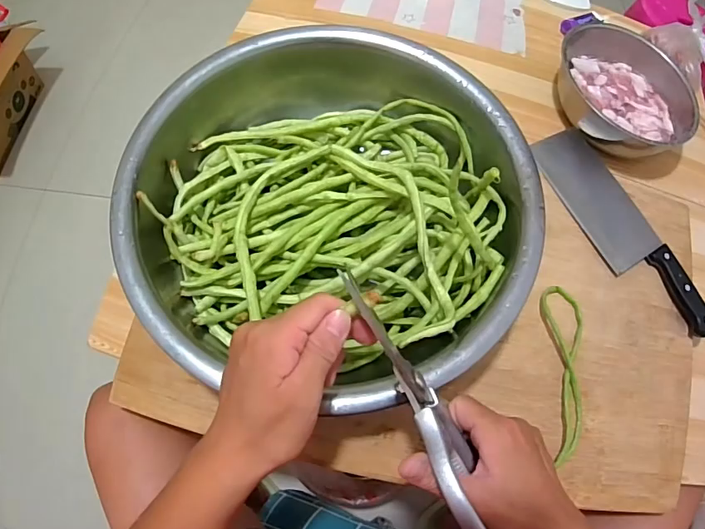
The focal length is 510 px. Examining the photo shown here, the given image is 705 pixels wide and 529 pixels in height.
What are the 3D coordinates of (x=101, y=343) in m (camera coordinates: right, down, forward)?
(-0.250, 0.079, 0.461)

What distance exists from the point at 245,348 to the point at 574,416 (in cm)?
32.6

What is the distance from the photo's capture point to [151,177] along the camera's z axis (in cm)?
41.1

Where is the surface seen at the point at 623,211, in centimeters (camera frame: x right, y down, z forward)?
(30.9, -6.0, 52.4)

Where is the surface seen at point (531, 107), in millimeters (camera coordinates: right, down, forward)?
(223, -195, 589)

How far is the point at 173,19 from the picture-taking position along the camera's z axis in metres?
1.40

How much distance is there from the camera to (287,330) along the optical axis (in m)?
0.27

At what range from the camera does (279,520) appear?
0.65m

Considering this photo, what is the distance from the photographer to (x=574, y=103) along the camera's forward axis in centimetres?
56.6

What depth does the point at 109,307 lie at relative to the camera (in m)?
0.48

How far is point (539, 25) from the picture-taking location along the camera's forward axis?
0.67 meters

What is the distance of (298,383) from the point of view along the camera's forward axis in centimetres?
26.2

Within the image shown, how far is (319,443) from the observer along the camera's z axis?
0.42 metres
